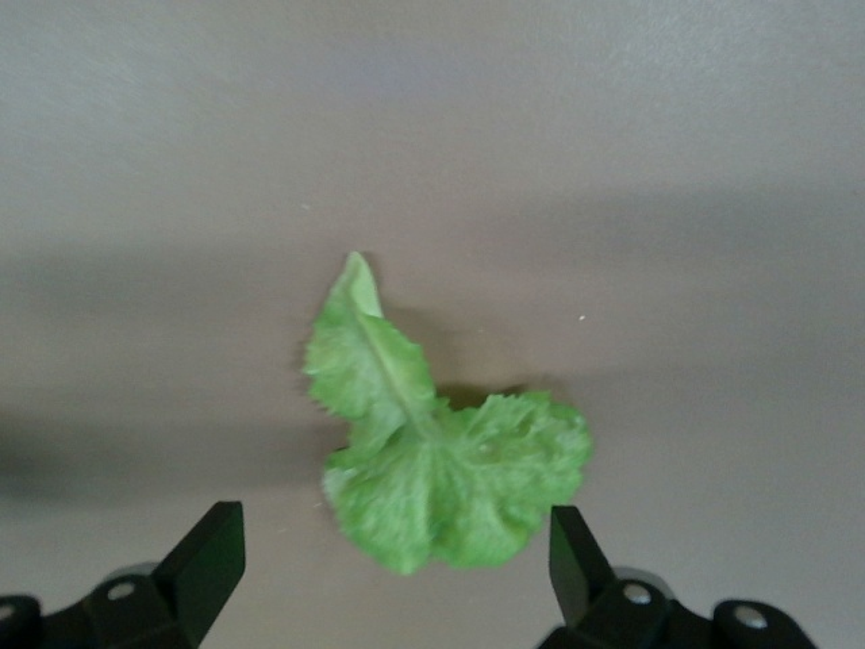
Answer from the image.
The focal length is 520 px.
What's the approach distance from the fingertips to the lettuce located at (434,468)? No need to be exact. Around 0.08 metres.
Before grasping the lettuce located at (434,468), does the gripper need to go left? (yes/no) No.
